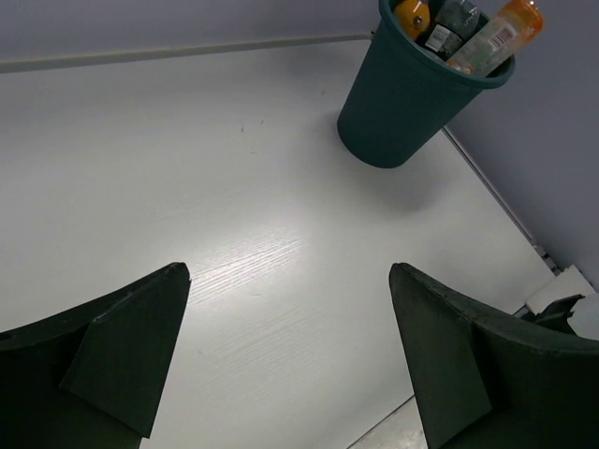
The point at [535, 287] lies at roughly 70 cm from the camera.
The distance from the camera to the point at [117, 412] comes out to 9 cm.
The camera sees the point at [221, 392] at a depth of 44 cm.
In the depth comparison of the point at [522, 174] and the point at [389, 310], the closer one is the point at [389, 310].
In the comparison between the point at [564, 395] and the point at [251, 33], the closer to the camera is the point at [564, 395].
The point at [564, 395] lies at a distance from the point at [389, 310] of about 54 cm.
